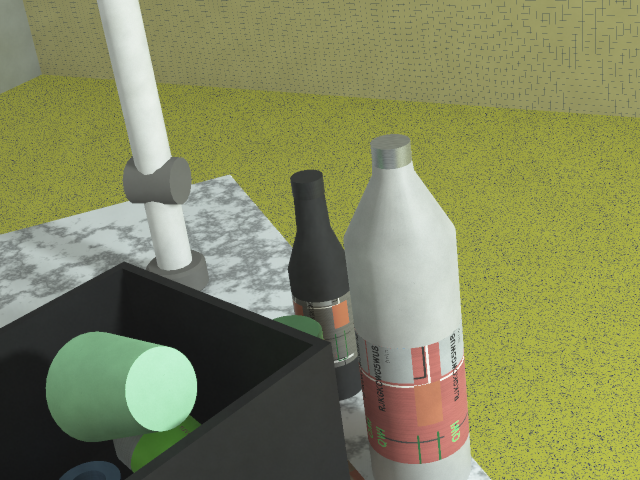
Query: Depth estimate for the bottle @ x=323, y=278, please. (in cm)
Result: It's about 92.5 centimeters away.
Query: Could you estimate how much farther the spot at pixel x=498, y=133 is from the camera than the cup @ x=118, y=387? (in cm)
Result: My estimate is 283.0 centimeters.
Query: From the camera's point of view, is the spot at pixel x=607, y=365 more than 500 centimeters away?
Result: No.
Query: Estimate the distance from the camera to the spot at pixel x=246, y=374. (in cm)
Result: Maybe 85.1 centimeters.
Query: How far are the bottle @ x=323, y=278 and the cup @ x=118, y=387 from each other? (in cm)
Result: Approximately 27.0 centimeters.
